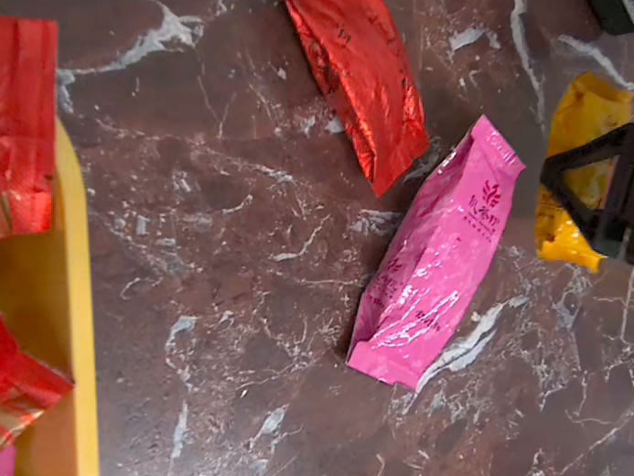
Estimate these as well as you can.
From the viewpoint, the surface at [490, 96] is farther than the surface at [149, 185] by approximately 4.9 inches.
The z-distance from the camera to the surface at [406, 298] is 12.3 inches.
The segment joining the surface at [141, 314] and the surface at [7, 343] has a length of 3.4 inches.
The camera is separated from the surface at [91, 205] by 9.9 inches.
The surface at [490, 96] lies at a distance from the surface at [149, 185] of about 9.0 inches.
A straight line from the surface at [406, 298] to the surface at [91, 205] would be 5.9 inches long.
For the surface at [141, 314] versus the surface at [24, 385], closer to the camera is the surface at [24, 385].
